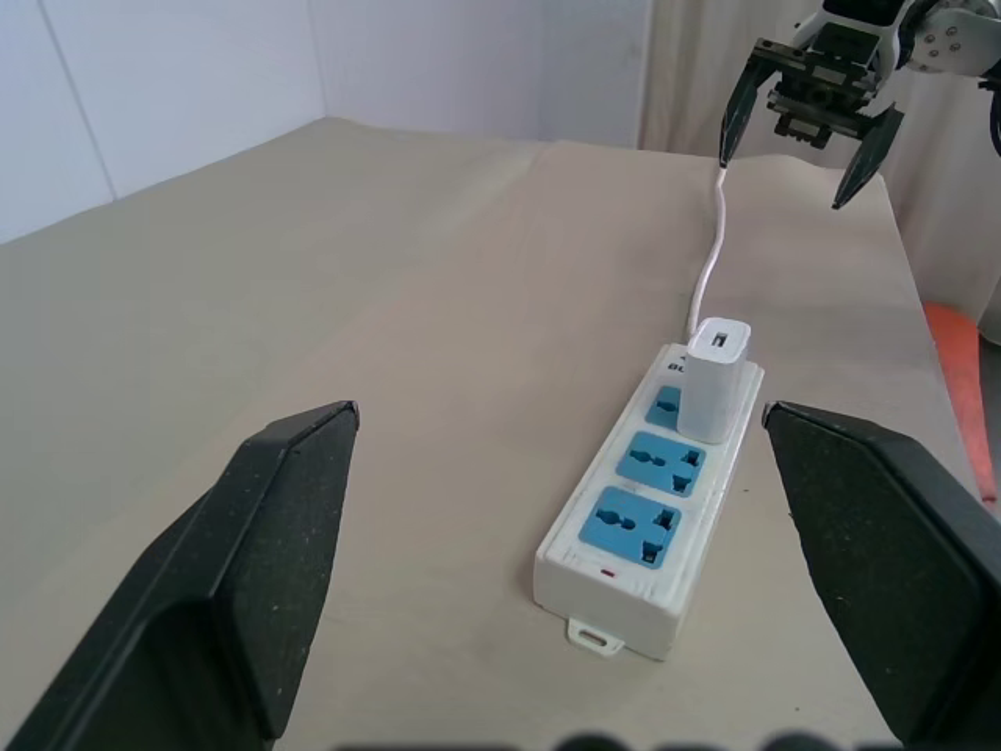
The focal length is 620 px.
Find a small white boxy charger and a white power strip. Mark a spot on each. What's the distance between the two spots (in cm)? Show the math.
Small white boxy charger: pixel (717, 348), depth ≈ 27.2 cm
White power strip: pixel (620, 556), depth ≈ 23.7 cm
Difference in the image plane ≈ 9.6 cm
Depth difference = 27.2 − 23.7 = 3.5 cm
Distance = √(difference in the image plane² + depth difference²) = √(9.6² + 3.5²) = 10.2 cm
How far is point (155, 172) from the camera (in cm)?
73.9
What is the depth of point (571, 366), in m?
0.403
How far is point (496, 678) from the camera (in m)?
0.239
